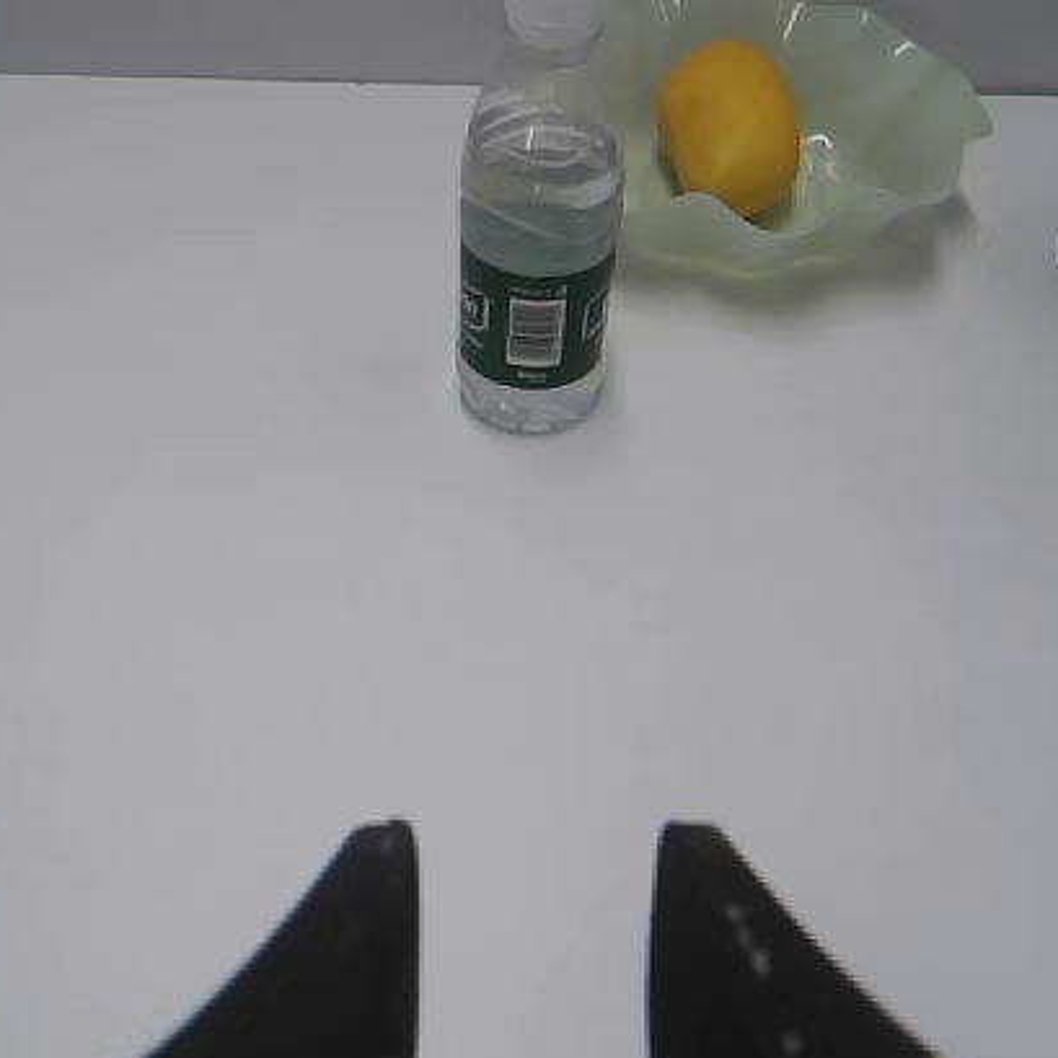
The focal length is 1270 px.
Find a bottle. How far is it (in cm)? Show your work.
Location: (541, 148)
Opposite edges: (461, 214), (618, 217)
Apparent size = √((618 − 461)² + (217 − 214)²) = 157 px
Actual size ≈ 5.6 cm
Distance = focal length × actual size ÷ apparent size = 1270 × 5.6 ÷ 157 = 45.3 cm
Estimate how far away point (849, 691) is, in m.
0.426
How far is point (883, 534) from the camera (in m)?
0.476
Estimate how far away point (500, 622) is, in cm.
44.0
